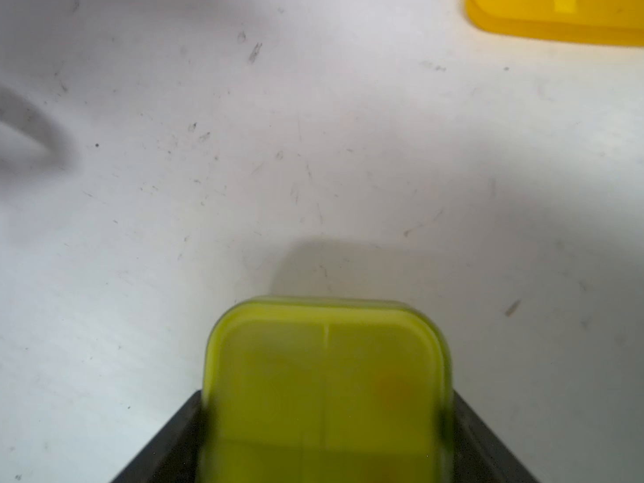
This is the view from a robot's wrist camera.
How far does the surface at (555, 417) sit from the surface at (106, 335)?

approximately 186 mm

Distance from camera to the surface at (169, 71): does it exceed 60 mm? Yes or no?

yes

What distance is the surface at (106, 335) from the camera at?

approximately 127 mm

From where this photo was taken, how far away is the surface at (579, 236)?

approximately 123 mm

